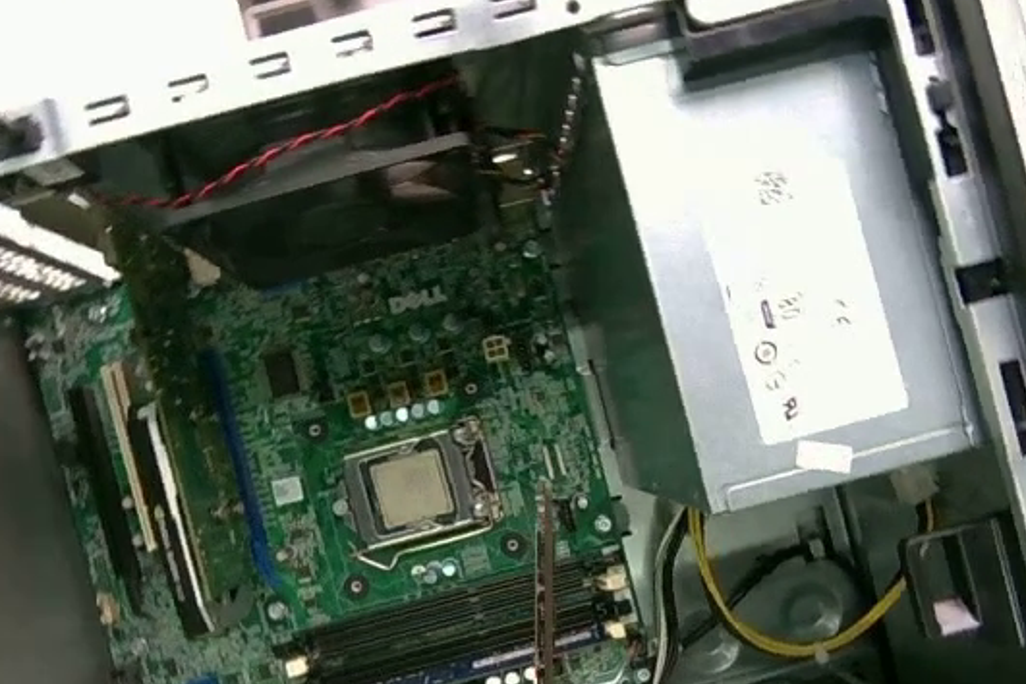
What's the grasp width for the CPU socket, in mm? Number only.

47

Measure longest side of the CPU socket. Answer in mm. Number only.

66

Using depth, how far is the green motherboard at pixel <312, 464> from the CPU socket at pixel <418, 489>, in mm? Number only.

52

